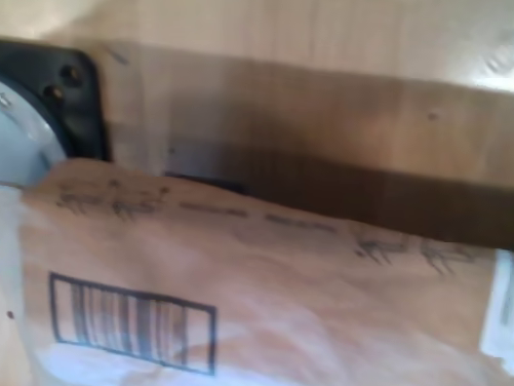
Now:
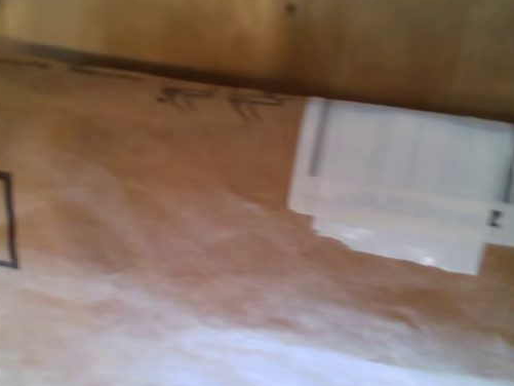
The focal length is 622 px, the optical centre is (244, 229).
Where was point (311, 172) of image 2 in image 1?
[503, 322]
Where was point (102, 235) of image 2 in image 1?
[299, 359]
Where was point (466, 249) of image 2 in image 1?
out of view
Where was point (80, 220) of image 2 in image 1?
[279, 346]
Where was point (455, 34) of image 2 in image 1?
out of view
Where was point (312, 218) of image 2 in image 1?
[502, 360]
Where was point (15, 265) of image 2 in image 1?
[212, 374]
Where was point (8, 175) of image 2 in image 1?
[213, 308]
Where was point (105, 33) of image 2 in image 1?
[245, 129]
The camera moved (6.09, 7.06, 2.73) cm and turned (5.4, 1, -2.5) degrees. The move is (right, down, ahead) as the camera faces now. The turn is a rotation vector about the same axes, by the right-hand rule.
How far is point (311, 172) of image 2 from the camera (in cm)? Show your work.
Same point in image 1: (503, 322)
Lens distortion: small
With the camera's turn undone = (503, 322) rotated by (-5.4, -1, 2.5) degrees = (490, 393)
Shift in y = 393 - 172 = 221 px
Pixels from centre = 393 - 229 = 164 px
Depth = (focal length * move down - pixels from centre * move ahead) / shift = (622 * 7.06 - 164 * 2.73) / 221 = (4391.32 - 447.72) / 221 = 3943.6 / 221 = 17.8 cm
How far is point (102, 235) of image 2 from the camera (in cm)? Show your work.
Same point in image 1: (299, 359)
Lens distortion: small
With the camera's turn undone = (299, 359) rotated by (-5.4, -1, 2.5) degrees = (282, 423)
Shift in y = 423 - 235 = 188 px
Pixels from centre = 423 - 229 = 194 px
Depth = (focal length * move down - pixels from centre * move ahead) / shift = (622 * 7.06 - 194 * 2.73) / 188 = (4391.32 - 529.62) / 188 = 3861.7 / 188 = 20.5 cm
